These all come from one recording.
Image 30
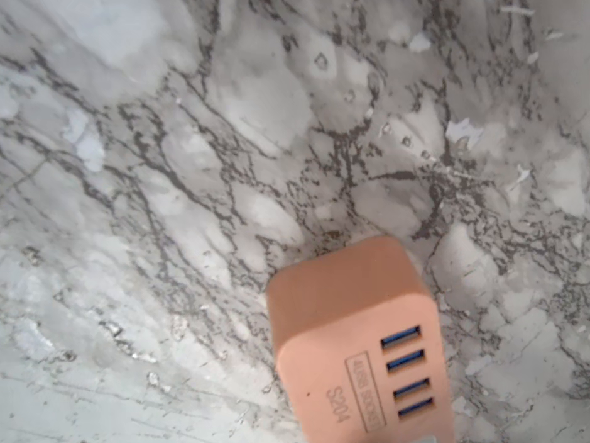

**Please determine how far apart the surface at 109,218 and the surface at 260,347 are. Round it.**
The distance is about 6 centimetres.

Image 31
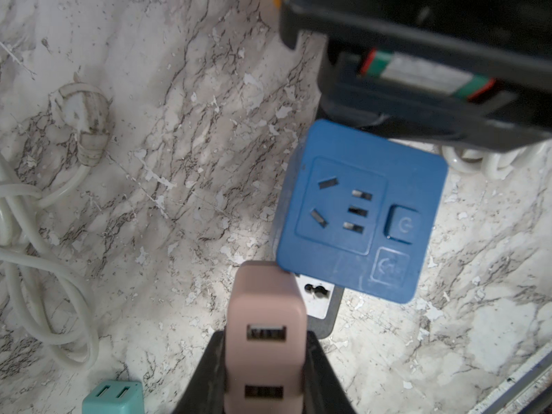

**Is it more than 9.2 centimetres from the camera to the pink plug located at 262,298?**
No.

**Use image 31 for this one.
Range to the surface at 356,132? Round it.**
Depth: 9 centimetres.

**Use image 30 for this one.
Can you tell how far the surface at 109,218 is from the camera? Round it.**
Maybe 13 centimetres.

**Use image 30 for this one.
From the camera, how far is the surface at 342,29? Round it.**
Depth: 11 centimetres.

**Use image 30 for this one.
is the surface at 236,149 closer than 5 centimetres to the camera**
No.

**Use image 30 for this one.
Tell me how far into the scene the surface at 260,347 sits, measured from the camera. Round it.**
About 15 centimetres.

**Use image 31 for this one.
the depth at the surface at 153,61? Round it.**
Roughly 19 centimetres.

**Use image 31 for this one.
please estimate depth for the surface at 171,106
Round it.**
About 19 centimetres from the camera.

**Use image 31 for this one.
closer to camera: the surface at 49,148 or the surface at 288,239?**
the surface at 288,239

